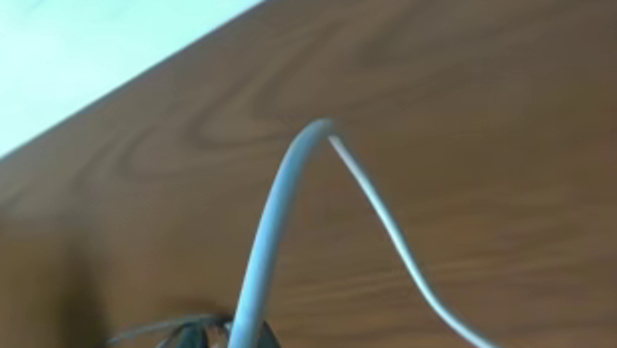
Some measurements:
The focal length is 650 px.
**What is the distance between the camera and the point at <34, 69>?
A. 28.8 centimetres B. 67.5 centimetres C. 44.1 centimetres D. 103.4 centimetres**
B. 67.5 centimetres

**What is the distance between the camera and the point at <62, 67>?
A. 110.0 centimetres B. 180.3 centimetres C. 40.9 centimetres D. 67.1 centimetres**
D. 67.1 centimetres

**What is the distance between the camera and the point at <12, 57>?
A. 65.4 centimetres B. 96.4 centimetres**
A. 65.4 centimetres

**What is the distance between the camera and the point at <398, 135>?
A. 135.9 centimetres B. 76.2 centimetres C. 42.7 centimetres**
C. 42.7 centimetres

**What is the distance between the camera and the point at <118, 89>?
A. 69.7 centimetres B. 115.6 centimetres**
A. 69.7 centimetres

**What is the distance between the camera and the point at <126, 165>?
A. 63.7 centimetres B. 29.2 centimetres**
A. 63.7 centimetres

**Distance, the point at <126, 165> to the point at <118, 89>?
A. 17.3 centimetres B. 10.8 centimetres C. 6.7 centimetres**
B. 10.8 centimetres

